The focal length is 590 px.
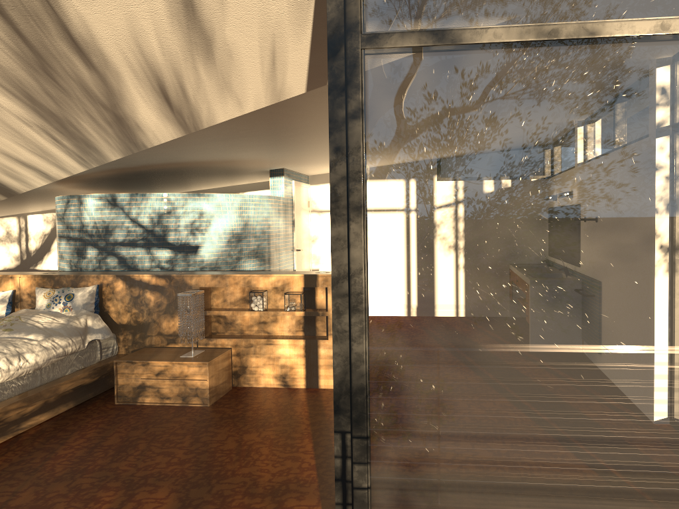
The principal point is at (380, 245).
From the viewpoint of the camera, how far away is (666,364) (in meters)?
1.86

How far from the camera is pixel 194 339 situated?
4.72m

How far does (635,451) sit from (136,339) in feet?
14.5

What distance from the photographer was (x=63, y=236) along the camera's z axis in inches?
248

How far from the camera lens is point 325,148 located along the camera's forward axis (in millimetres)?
6216

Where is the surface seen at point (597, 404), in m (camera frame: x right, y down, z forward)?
(0.70, 0.51, 1.89)

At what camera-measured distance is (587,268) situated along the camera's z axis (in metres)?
1.87

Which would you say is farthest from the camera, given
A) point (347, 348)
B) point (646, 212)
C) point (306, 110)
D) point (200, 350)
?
point (200, 350)

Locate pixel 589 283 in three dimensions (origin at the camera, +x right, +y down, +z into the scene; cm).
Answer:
(67, 12, 187)

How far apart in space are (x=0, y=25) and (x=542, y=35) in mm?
2584

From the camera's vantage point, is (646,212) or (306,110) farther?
(306,110)

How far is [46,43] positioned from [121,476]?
2.37m

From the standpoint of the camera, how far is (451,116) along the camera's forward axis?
1.90m

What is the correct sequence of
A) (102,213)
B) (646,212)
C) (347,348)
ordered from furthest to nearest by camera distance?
(102,213), (347,348), (646,212)

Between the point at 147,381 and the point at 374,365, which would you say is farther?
the point at 147,381

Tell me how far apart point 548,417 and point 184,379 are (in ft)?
11.1

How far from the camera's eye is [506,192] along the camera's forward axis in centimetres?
189

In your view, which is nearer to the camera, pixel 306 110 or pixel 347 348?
pixel 347 348

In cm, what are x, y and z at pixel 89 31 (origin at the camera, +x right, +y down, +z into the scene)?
(-144, -106, 290)

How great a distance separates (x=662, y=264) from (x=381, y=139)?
98 cm

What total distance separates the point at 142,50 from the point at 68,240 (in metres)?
3.88

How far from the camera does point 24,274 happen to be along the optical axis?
5.26 m

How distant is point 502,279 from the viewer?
191cm
